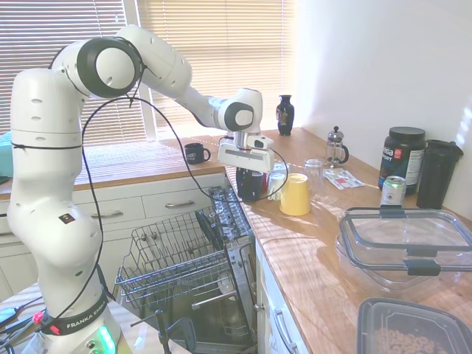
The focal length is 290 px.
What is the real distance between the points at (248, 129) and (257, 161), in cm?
10.9
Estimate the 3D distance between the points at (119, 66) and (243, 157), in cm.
52.2
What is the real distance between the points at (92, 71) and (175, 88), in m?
0.213
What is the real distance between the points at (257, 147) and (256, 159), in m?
0.045
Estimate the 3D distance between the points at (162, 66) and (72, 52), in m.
0.172
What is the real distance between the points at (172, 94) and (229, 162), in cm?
35.8
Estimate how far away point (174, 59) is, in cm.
63.8
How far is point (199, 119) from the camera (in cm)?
90.0
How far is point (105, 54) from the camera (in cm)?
48.9
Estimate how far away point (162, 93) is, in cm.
68.6
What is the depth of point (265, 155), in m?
0.908
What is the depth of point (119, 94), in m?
0.530
